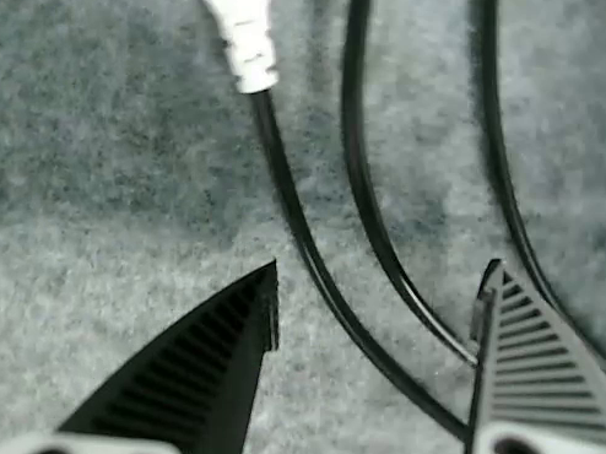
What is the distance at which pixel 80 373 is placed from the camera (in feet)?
0.47

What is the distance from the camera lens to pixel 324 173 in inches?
5.11

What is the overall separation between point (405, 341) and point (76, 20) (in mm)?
108

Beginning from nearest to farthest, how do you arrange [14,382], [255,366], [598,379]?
[598,379] → [255,366] → [14,382]

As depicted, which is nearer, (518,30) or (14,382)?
(518,30)

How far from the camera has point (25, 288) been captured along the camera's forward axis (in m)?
0.14

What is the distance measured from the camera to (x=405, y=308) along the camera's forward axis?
0.14m

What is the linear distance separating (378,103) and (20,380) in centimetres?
11.3

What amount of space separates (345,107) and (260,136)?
2.3cm

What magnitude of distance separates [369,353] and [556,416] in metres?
0.06

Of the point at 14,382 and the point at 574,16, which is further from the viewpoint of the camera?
the point at 14,382

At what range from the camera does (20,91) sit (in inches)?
4.89

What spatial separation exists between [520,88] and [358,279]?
5.8 centimetres

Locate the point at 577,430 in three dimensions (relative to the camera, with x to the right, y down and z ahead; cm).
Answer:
(3.8, 2.8, 7.8)

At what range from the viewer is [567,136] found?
0.13 meters

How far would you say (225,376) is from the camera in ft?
0.32

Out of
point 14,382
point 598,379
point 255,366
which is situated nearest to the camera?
point 598,379

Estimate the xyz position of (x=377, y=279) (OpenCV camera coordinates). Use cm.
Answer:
(1.8, 1.3, 13.7)

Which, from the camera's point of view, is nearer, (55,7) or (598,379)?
(598,379)

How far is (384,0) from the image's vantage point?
119mm

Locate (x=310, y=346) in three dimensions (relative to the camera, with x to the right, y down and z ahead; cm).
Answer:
(0.2, 3.0, 14.2)

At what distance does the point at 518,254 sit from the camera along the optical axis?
5.35 inches

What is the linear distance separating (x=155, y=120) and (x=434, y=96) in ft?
0.21
